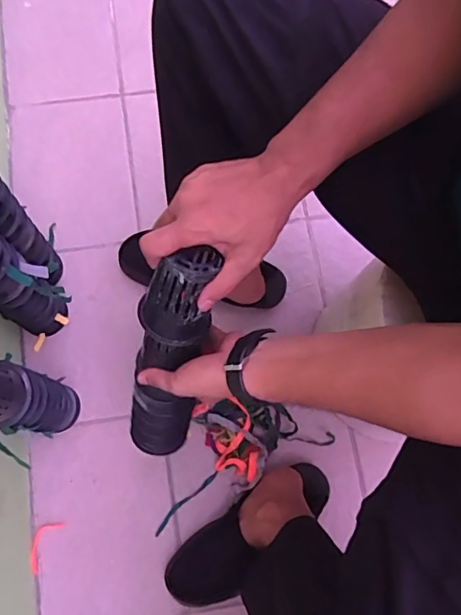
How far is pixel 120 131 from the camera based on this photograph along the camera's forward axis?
0.94 meters

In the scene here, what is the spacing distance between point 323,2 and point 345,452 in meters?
0.63

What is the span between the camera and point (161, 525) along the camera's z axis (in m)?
0.76

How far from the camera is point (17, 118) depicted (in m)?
0.93

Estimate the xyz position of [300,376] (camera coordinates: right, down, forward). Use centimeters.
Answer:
(5.9, 5.9, 43.2)

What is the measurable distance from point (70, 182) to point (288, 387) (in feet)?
2.12

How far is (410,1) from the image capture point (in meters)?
0.38

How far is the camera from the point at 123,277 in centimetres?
86.6

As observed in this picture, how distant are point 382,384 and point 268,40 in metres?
0.31

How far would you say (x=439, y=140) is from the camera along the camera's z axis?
0.45 m

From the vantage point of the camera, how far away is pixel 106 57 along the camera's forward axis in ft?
3.20

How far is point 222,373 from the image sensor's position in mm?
477

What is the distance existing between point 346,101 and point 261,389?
245mm

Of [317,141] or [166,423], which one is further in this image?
[166,423]

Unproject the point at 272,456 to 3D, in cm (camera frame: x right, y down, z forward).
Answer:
(6.5, 23.5, 79.5)

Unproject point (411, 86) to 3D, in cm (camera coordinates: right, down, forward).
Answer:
(13.5, -16.5, 39.0)

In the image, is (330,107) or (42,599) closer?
(330,107)

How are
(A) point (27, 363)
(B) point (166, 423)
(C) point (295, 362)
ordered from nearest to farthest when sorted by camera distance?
(C) point (295, 362) < (B) point (166, 423) < (A) point (27, 363)

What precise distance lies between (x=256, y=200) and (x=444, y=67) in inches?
6.51

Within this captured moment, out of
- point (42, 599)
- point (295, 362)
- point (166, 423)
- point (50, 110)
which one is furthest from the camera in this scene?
point (50, 110)

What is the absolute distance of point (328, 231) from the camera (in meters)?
0.89

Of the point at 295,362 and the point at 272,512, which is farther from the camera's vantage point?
the point at 272,512

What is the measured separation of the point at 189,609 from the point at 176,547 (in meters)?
0.09
